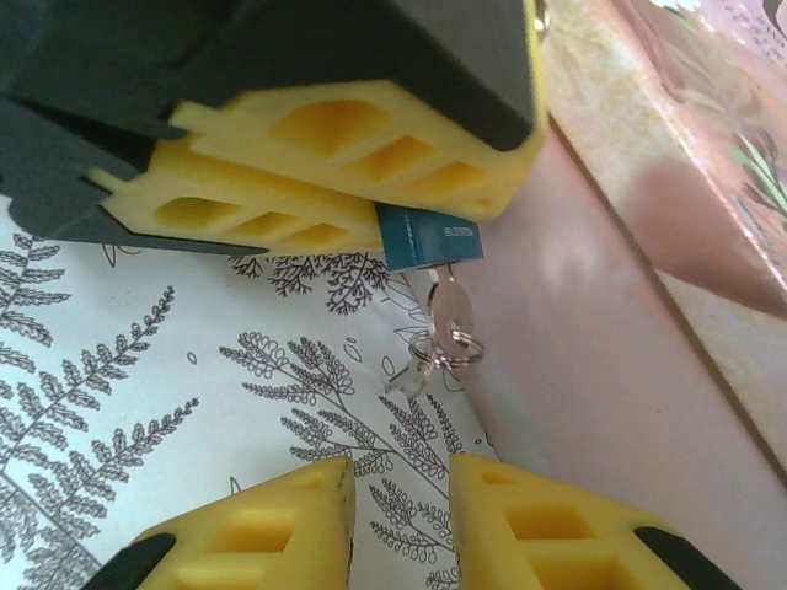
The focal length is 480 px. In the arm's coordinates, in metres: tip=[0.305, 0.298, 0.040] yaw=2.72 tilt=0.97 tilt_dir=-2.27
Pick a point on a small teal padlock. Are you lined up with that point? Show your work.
Small teal padlock: pixel (427, 235)
Going straight down, the gripper lands at: (363, 490)
Gap right in the picture ≈ -0.008 m, after correcting for the viewing angle (in raw pixels, the point is right of the landing spot)
Gap up in the picture ≈ 0.035 m
Picture right, in the arm's axes = (cos(yaw), sin(yaw)) = (cos(2.72), sin(2.72)) = (-0.912, 0.409)
Picture up, in the arm's axes = (-sin(yaw), cos(yaw)) = (-0.409, -0.912)
Move = gap right × picture right + gap up × picture up = -0.008 × (-0.912, 0.409) + 0.035 × (-0.409, -0.912) = (-0.007, -0.035) m
Target = tip + move = (0.305, 0.298) + (-0.007, -0.035) = (0.298, 0.263) m
Distance to move = √((-0.007)² + (-0.035)²) = 0.036 m
Lined up (within 0.02 m)? 0.036 ≥ 0.02, so no
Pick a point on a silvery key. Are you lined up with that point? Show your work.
Silvery key: pixel (451, 307)
Going straight down, the gripper lands at: (363, 490)
Gap right in the picture ≈ 0.003 m
Gap up in the picture ≈ 0.029 m
Picture right, in the arm's axes = (cos(yaw), sin(yaw)) = (cos(2.72), sin(2.72)) = (-0.912, 0.409)
Picture up, in the arm's axes = (-sin(yaw), cos(yaw)) = (-0.409, -0.912)
Move = gap right × picture right + gap up × picture up = 0.003 × (-0.912, 0.409) + 0.029 × (-0.409, -0.912) = (-0.015, -0.025) m
Target = tip + move = (0.305, 0.298) + (-0.015, -0.025) = (0.290, 0.273) m
Distance to move = √((-0.015)² + (-0.025)²) = 0.029 m
Lined up (within 0.02 m)? 0.029 ≥ 0.02, so no
